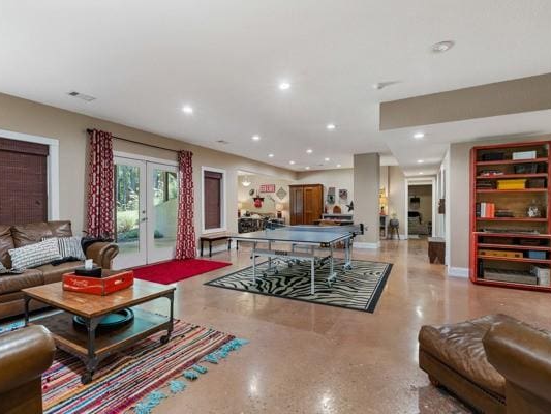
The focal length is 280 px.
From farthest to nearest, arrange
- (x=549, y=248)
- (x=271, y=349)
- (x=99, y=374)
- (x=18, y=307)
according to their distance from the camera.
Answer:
(x=549, y=248) > (x=18, y=307) > (x=271, y=349) > (x=99, y=374)

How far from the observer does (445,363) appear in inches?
70.4

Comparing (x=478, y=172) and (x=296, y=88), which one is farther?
(x=478, y=172)

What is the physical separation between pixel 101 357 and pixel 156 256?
163 inches

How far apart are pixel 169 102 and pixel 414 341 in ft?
13.5

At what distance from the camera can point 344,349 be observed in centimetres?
242

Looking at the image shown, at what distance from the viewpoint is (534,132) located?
14.0 feet

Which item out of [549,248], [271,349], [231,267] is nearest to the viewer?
[271,349]

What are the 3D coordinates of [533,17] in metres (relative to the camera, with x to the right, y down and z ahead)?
(1.95, -1.43, 2.17)

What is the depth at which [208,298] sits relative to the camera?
3717 millimetres

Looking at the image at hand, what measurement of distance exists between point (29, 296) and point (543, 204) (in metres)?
6.64

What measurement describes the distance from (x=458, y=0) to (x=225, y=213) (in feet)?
21.3

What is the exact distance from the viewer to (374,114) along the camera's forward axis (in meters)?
4.51

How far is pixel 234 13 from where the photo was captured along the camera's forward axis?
2.12 meters

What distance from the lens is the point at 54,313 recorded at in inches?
122

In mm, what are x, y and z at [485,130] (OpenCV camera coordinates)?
(3045, -1103, 4152)

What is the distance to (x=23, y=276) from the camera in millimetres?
2934

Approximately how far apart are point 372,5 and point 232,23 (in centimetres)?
106

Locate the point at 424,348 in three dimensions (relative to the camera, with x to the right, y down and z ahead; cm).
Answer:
(101, 96, 194)

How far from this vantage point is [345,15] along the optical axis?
7.01 ft

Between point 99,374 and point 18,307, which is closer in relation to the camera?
point 99,374

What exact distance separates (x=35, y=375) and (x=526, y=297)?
204 inches
